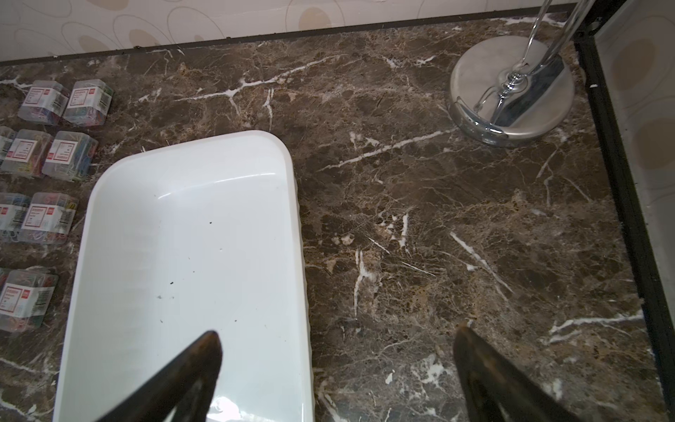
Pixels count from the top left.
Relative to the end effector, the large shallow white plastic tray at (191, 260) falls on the left.
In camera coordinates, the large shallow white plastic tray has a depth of 31 cm.
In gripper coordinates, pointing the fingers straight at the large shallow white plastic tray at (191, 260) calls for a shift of 20 cm to the left and 11 cm down.
